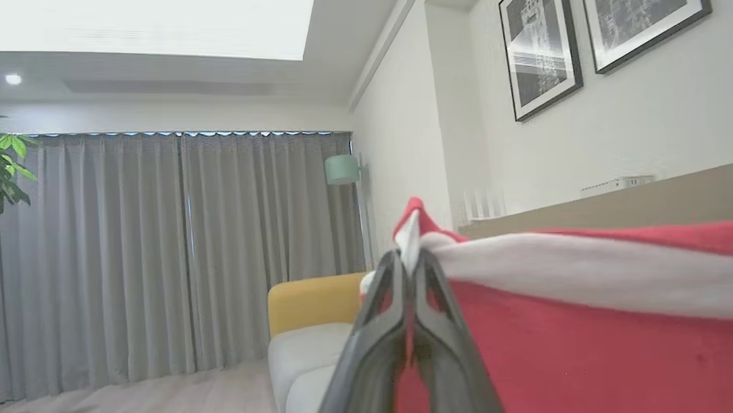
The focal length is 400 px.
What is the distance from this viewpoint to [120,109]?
3618mm

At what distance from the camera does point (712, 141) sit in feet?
3.434

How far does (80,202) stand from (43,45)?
4.031 ft

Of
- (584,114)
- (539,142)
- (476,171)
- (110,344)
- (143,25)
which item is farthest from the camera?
(110,344)

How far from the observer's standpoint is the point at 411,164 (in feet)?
8.422

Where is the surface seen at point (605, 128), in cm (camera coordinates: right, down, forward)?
(89.7, -29.5, 141.8)

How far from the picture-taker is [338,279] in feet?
9.812

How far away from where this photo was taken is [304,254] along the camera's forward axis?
3818 mm

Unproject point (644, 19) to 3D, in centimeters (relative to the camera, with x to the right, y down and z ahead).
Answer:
(90.6, -61.5, 121.8)

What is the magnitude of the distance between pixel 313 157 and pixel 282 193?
0.470 m

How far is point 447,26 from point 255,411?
2.408m

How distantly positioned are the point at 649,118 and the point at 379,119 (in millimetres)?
2160

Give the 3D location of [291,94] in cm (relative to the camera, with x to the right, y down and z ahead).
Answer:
(-68.1, -103.0, 381.5)

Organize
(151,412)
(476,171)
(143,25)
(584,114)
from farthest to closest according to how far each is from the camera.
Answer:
(143,25)
(151,412)
(476,171)
(584,114)

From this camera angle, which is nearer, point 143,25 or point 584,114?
point 584,114

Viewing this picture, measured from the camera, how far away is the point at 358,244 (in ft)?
13.004

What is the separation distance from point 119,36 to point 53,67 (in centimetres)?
69.2

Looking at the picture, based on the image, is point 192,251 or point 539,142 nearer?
point 539,142

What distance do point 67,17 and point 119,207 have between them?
1497 millimetres

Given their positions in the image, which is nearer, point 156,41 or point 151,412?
point 151,412

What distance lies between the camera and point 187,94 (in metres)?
3.710

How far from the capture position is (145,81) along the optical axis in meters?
3.432

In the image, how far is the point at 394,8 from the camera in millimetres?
2579
